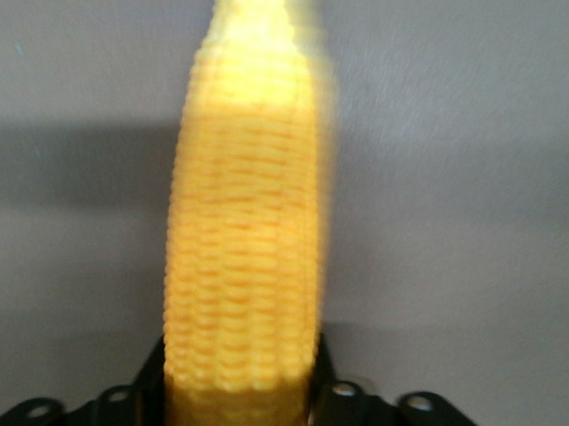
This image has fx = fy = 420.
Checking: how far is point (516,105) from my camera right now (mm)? 139 mm
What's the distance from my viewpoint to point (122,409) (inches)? 4.2 in
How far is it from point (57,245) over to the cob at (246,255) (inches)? 2.8 in
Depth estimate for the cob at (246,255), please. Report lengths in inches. 4.8 in
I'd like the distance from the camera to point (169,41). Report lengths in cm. 13.0 cm
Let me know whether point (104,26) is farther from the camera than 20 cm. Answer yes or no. no
